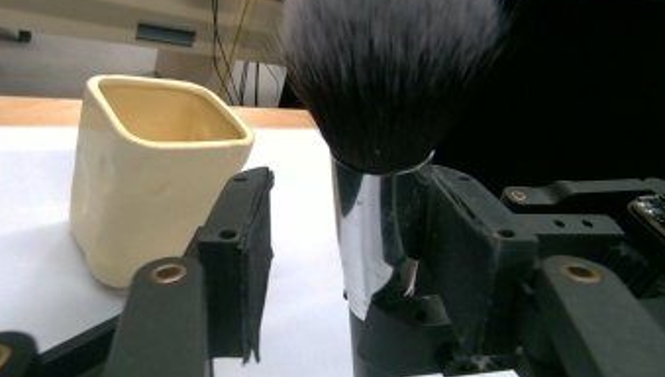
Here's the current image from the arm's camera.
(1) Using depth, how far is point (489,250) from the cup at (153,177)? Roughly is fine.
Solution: 18 cm
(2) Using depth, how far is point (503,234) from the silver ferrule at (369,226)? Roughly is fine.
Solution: 3 cm
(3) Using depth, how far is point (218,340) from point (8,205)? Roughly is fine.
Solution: 28 cm
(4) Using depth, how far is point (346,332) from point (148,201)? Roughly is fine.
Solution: 17 cm
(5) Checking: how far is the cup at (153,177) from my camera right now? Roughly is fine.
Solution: 21 cm
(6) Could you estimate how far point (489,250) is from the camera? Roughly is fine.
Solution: 7 cm
